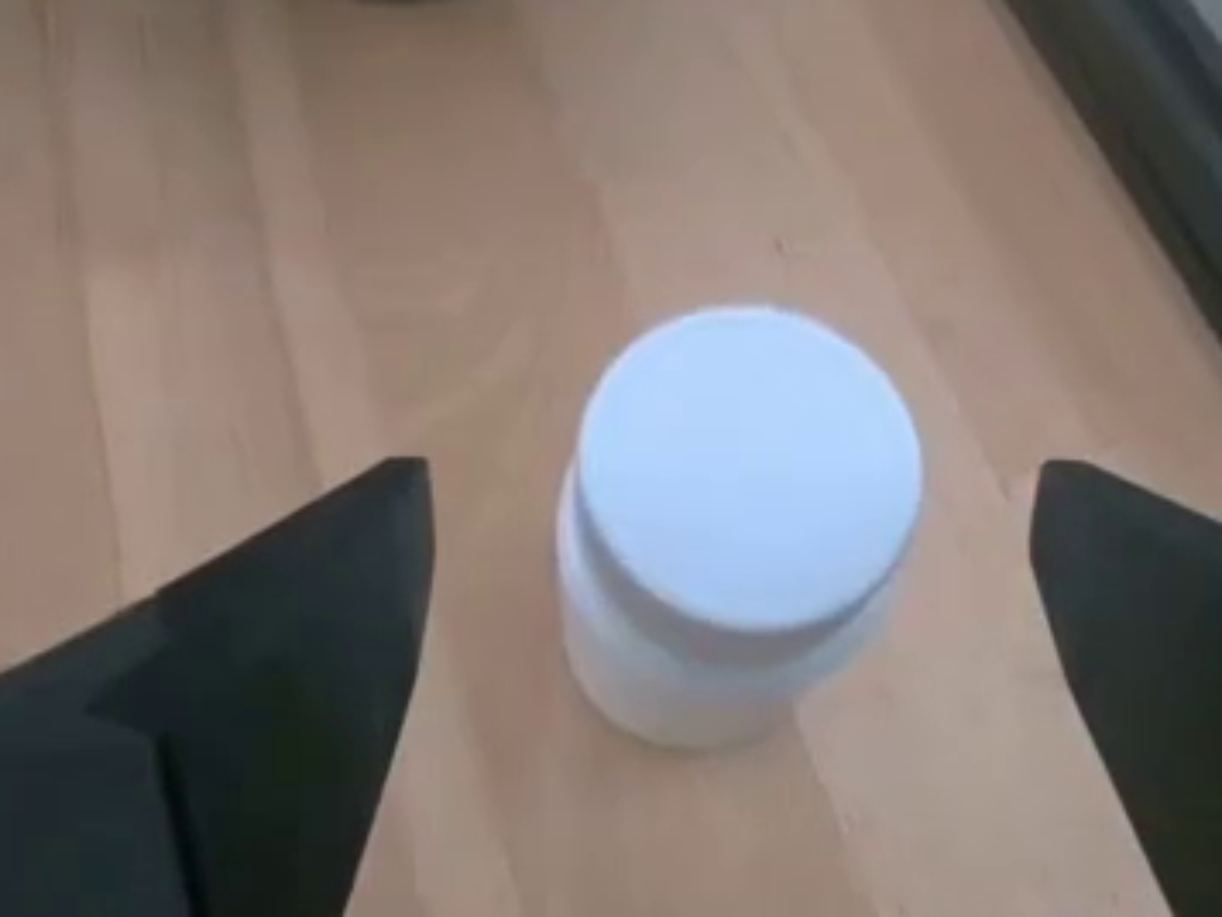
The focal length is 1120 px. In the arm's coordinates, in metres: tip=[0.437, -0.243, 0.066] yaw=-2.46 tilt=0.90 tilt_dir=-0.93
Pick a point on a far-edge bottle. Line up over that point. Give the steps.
Far-edge bottle: at (739, 527)
Going straight down, the gripper lands at: (729, 552)
Error right in the image: about 0.002 m
Error up in the image: about 0.002 m
Image right, in the arm's axes = (cos(yaw), sin(yaw)) = (cos(-2.46), sin(-2.46)) = (-0.777, -0.630)
Image up, in the arm's axes = (-sin(yaw), cos(yaw)) = (0.630, -0.777)
Move = error right * image right + error up * image up = 0.002 * (-0.777, -0.630) + 0.002 * (0.630, -0.777) = (0.000, -0.003) m
Target = tip + move = (0.437, -0.243) + (0.000, -0.003) = (0.437, -0.246) m
Length of the move = sqrt(0.000^2 + (-0.003)^2) = 0.003 m
Lined up before the move (within 0.02 m)? 0.003 < 0.02, so yes
